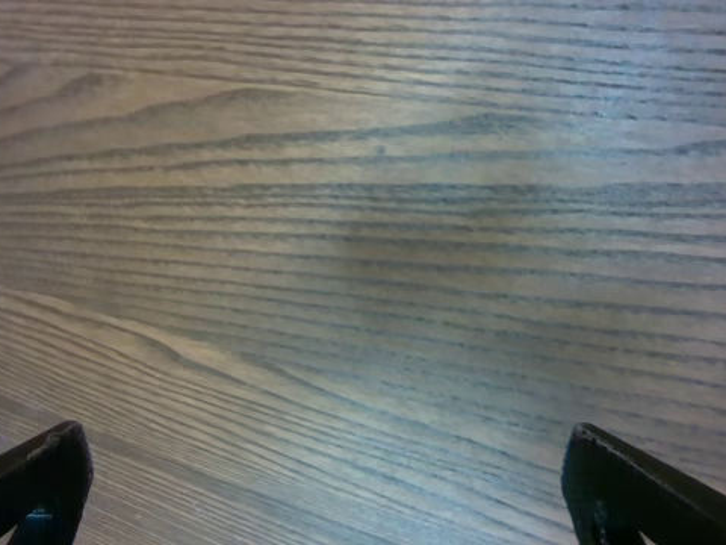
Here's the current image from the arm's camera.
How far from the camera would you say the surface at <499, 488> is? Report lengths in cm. 20.9 cm
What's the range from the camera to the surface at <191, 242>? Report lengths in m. 0.223 m
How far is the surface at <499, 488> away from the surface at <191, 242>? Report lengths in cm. 17.2 cm
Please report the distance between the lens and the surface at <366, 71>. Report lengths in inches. 7.4 in
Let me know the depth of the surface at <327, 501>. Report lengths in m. 0.233 m
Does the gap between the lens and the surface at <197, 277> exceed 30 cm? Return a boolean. false
